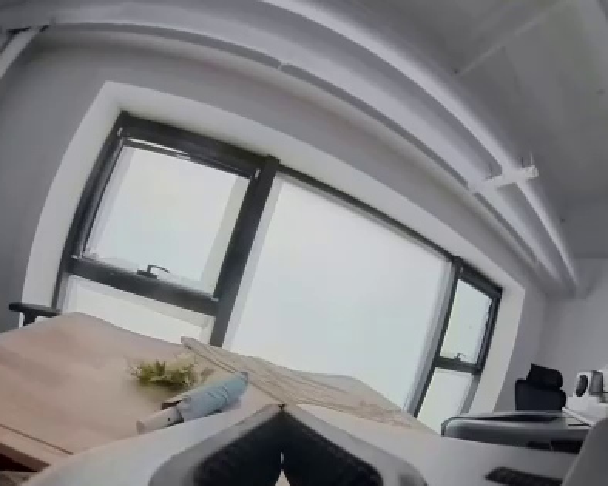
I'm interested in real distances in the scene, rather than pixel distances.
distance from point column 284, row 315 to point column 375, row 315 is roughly 68.4 centimeters
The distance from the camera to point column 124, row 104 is 100.7 centimeters.
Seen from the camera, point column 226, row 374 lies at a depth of 66.1 centimeters.
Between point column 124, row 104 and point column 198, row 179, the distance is 61.1 centimeters.
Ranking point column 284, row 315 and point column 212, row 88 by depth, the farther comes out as point column 284, row 315.
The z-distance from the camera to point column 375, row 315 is 158.6 centimeters.
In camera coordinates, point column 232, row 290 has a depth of 116.2 centimeters.
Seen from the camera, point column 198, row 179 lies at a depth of 126.8 centimeters.
